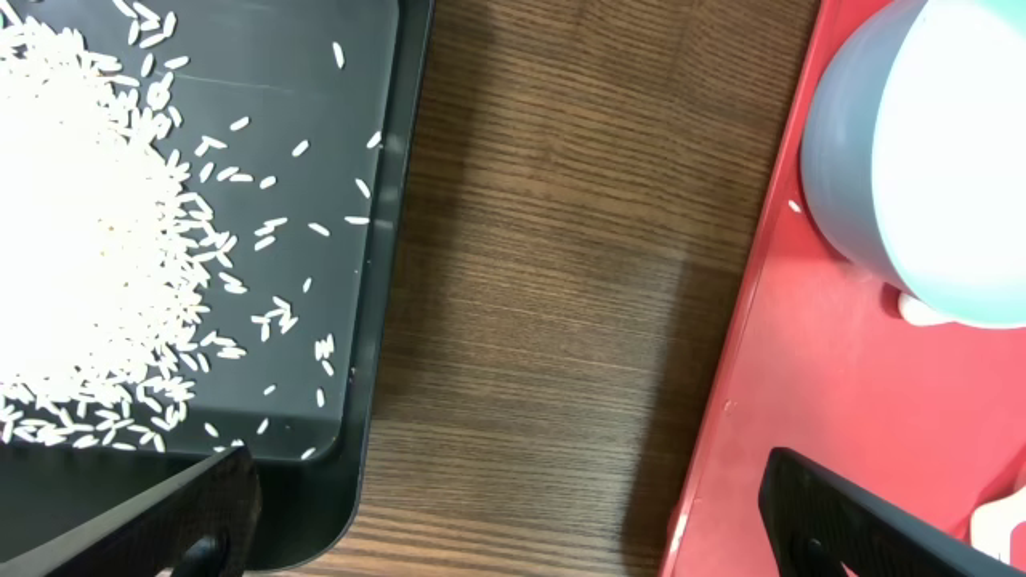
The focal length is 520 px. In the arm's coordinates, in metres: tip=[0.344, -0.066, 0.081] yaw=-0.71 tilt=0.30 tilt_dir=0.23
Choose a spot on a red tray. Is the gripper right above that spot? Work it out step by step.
Red tray: pixel (888, 398)
Going straight down, the gripper lands at: (465, 329)
Error right in the picture ≈ 0.184 m
Error up in the picture ≈ -0.039 m
Picture right, in the arm's axes = (cos(yaw), sin(yaw)) = (cos(-0.71), sin(-0.71)) = (0.758, -0.652)
Picture up, in the arm's axes = (-sin(yaw), cos(yaw)) = (0.652, 0.758)
Move = error right × picture right + error up × picture up = 0.184 × (0.758, -0.652) + (-0.039) × (0.652, 0.758) = (0.114, -0.150) m
Target = tip + move = (0.344, -0.066) + (0.114, -0.150) = (0.458, -0.216) m
Distance to move = √(0.114² + (-0.150)²) = 0.188 m
Lined up (within 0.02 m)? 0.188 ≥ 0.02, so no
